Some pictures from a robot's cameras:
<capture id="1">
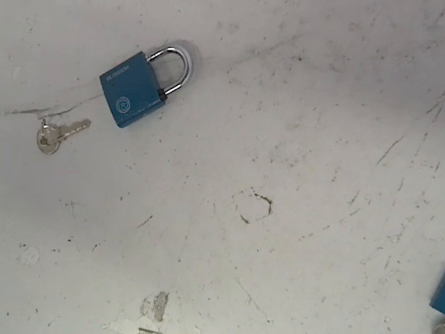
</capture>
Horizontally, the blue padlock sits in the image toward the left.
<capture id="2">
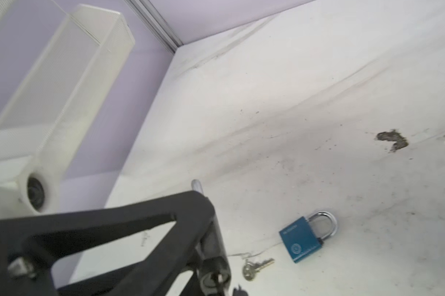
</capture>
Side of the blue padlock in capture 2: right.
